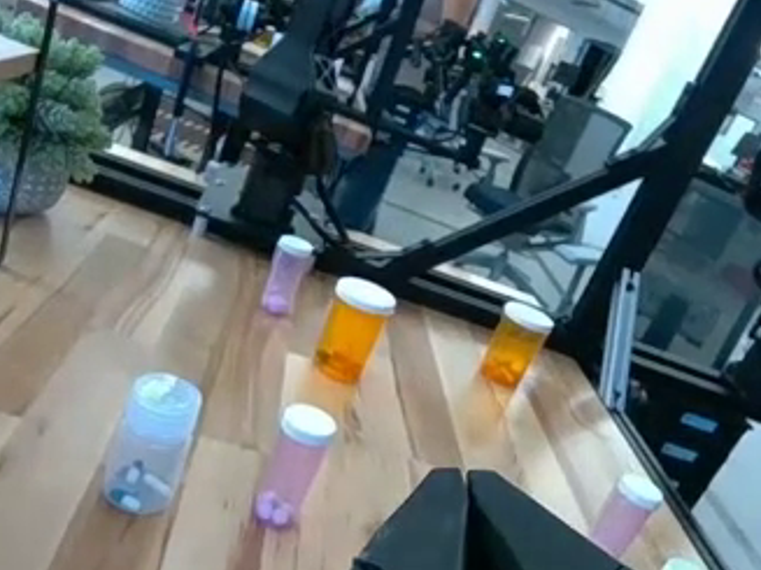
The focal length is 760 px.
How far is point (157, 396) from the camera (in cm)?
35.0
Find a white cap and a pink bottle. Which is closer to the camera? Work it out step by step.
White cap: at (364, 296), depth ≈ 55.6 cm
Pink bottle: at (306, 426), depth ≈ 37.5 cm
Depths: 37.5 < 55.6
Closer: pink bottle
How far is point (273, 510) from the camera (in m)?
0.397
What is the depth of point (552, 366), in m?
0.800
